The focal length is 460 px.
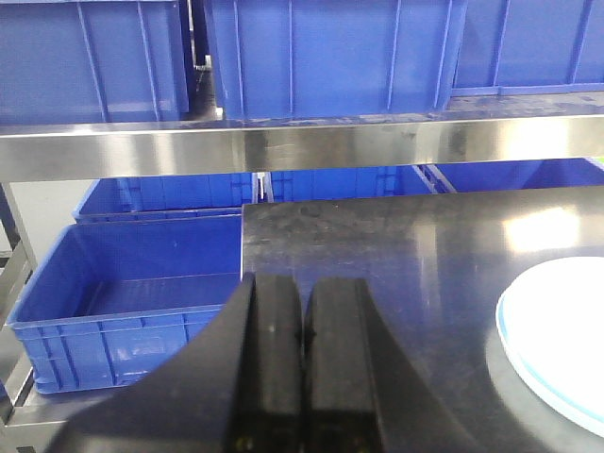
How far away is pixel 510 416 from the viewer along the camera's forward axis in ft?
1.099

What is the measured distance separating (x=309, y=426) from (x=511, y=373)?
0.352m

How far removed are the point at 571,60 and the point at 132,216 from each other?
93.2 cm

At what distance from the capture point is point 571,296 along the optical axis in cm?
43.7

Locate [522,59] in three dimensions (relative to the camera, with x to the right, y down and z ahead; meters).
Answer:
(0.358, -0.226, 0.728)

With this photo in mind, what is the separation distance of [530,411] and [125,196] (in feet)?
4.201

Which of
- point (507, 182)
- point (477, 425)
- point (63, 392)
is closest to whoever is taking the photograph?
point (477, 425)

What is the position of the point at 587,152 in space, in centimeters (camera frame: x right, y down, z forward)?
(39.3, -7.1, 62.3)

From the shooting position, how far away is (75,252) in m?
1.082

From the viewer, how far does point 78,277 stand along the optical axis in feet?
3.545

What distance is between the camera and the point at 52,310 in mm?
936

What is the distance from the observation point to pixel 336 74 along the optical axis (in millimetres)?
613

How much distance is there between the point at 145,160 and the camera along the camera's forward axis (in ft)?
1.904

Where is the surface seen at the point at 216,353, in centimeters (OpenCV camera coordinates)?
(-1.3, 2.5, 8.1)

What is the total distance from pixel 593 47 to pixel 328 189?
0.700 m

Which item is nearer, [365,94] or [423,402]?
[423,402]

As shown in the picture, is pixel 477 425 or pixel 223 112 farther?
pixel 223 112

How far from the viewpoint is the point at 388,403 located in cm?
7.2

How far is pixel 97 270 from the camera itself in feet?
3.774

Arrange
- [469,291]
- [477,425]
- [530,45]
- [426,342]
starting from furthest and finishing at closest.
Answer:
[530,45] → [469,291] → [426,342] → [477,425]

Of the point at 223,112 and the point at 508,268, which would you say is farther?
the point at 223,112

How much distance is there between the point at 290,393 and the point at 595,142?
0.681 metres

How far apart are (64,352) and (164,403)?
0.871m
